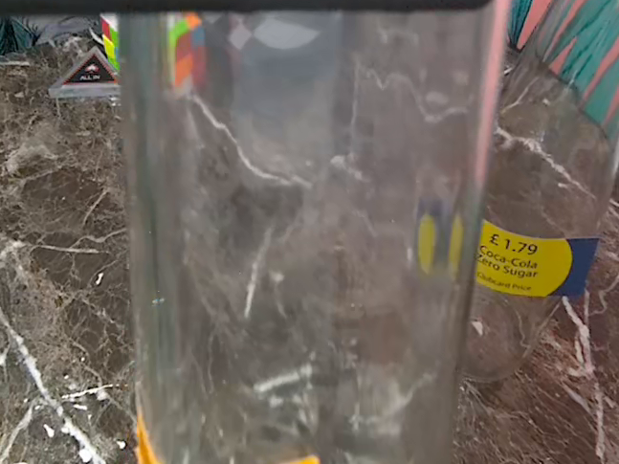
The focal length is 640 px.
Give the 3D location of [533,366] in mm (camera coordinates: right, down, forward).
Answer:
(142, 79, 431)

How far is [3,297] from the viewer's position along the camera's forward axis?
0.436m

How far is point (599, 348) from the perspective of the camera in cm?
44.2

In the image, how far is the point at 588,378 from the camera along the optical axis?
0.429 m

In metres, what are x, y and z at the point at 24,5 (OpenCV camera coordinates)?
(-0.025, -0.018, 0.053)

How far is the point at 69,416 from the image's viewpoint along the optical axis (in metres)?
0.389

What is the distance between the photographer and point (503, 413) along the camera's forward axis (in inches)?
16.14

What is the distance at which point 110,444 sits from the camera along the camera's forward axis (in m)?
0.382

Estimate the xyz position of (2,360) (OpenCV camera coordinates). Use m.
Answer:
(-0.197, 0.075, 0.407)

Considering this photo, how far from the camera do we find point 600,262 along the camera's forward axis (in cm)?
48.7

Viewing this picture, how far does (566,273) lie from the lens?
1.083ft

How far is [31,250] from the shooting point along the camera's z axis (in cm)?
46.1
